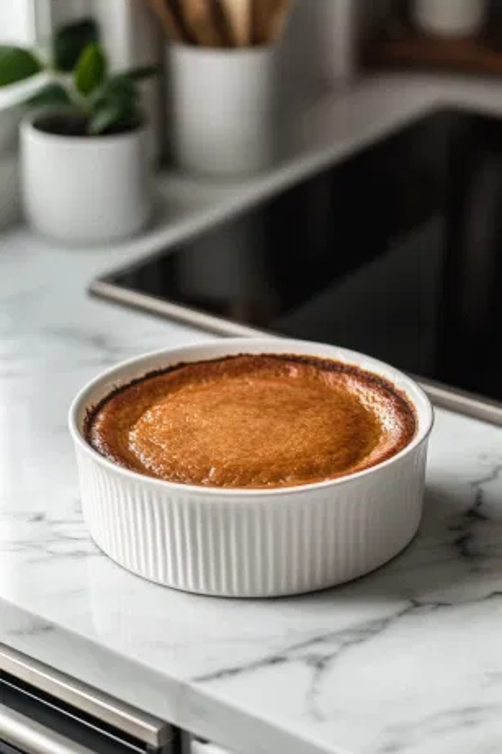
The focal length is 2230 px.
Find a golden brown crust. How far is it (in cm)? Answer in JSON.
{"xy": [252, 421], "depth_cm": 131.4}
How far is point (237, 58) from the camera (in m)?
1.81
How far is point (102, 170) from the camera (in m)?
1.69
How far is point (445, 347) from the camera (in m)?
1.55
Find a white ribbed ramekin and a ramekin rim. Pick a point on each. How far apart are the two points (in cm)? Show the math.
White ribbed ramekin: at (251, 516), depth ~ 123.1 cm
Ramekin rim: at (255, 491), depth ~ 122.7 cm
Difference in the image plane ~ 1.4 cm
Depth difference = 123.1 - 122.7 = 0.4 cm
Total distance = sqrt(difference in the image plane**2 + depth difference**2) = sqrt(1.4**2 + 0.4**2) = 1.5 cm
